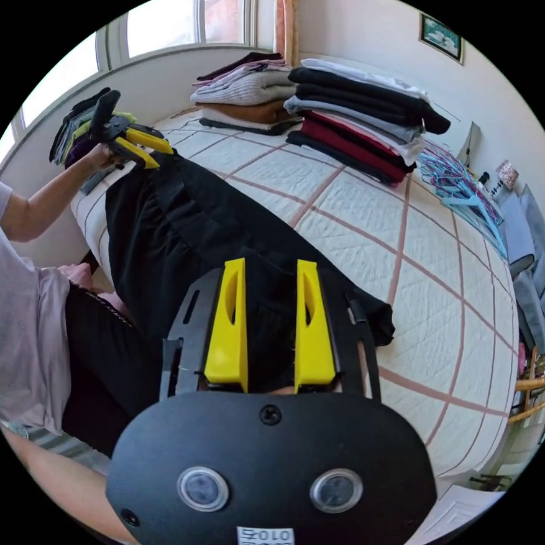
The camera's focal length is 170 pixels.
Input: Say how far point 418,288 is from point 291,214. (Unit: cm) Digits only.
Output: 25.9
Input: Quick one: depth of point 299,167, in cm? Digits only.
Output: 38.6
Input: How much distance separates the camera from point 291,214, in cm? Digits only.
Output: 29.7
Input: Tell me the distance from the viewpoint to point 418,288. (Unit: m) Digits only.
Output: 0.236
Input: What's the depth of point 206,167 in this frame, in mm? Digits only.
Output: 389
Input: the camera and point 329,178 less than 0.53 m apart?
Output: yes
